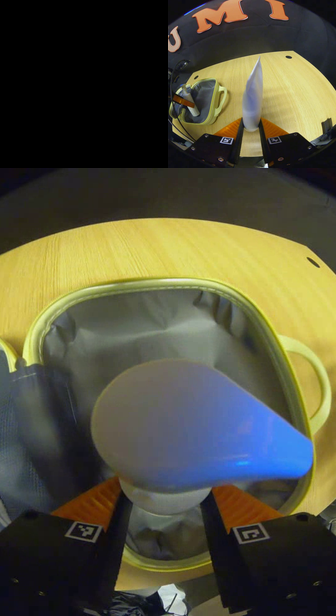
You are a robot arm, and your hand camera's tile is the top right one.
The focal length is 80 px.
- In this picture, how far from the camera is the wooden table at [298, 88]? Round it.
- 34 cm
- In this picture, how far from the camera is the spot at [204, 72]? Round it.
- 59 cm
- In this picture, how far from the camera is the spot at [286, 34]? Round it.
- 45 cm
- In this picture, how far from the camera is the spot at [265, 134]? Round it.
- 8 cm
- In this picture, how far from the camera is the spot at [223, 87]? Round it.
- 35 cm
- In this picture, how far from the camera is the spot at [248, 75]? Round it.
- 46 cm
